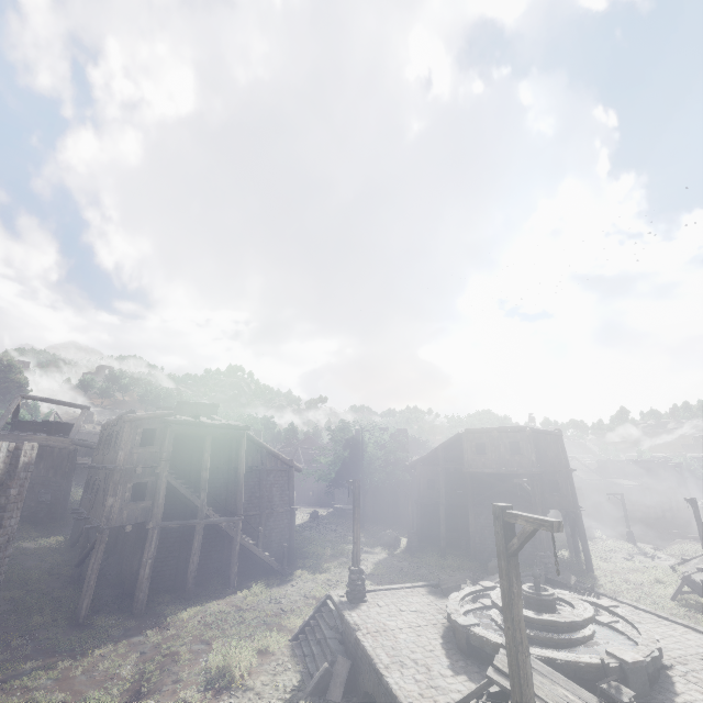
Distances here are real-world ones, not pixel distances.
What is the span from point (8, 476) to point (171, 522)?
7529 mm

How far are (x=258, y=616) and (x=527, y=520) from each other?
1607 cm

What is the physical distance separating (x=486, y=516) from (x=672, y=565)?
1211 centimetres

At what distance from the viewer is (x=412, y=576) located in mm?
22969

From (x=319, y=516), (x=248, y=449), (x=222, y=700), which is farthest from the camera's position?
(x=319, y=516)

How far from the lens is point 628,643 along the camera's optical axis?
413 inches

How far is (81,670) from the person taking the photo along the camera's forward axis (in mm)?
13031

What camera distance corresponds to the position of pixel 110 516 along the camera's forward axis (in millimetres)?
17484

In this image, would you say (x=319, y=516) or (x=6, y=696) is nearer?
(x=6, y=696)

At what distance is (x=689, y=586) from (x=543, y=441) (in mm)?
10486

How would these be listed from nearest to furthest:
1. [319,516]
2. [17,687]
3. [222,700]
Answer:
[222,700] → [17,687] → [319,516]

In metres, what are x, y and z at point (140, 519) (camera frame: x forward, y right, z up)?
(18.36, -11.04, -8.75)

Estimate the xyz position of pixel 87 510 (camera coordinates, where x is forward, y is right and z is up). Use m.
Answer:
(21.53, -16.18, -9.72)

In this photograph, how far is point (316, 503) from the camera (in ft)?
172

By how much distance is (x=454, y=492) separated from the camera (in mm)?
30453

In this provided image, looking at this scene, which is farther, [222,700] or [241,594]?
[241,594]

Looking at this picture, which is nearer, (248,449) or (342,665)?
(342,665)

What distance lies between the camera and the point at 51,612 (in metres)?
16.5

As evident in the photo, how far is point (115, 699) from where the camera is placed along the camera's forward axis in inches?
465

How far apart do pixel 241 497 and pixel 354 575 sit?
9807mm

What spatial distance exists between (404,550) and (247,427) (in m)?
16.9

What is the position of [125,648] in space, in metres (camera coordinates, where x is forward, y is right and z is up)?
(14.34, -9.21, -12.12)

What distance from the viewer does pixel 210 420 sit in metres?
22.5
